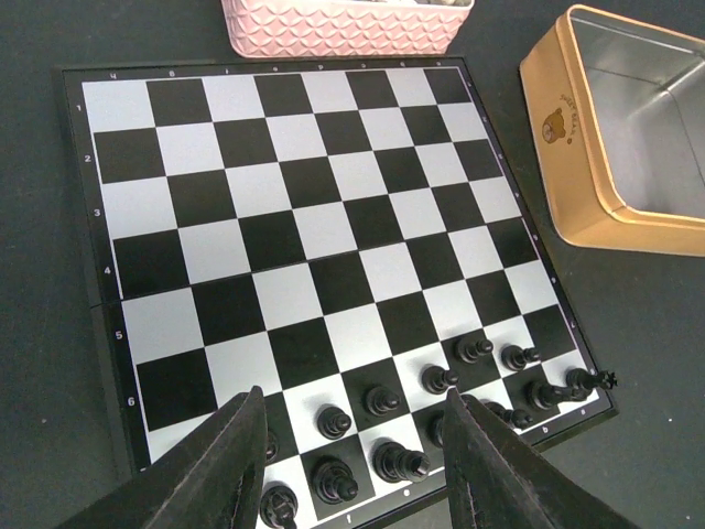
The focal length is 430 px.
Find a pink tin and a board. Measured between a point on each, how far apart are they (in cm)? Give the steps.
Pink tin: pixel (266, 28), depth ≈ 27.2 cm
Board: pixel (304, 225), depth ≈ 24.9 cm
Gap in the image plane ≈ 13.1 cm
Depth gap = 27.2 - 24.9 = 2.3 cm
Distance = sqrt(gap in the image plane^2 + depth gap^2) = sqrt(13.1^2 + 2.3^2) = 13.3 cm
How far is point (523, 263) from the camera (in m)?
0.288
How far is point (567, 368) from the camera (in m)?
0.272
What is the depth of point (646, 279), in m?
0.339
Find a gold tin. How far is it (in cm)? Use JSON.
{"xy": [615, 83], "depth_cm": 40.5}
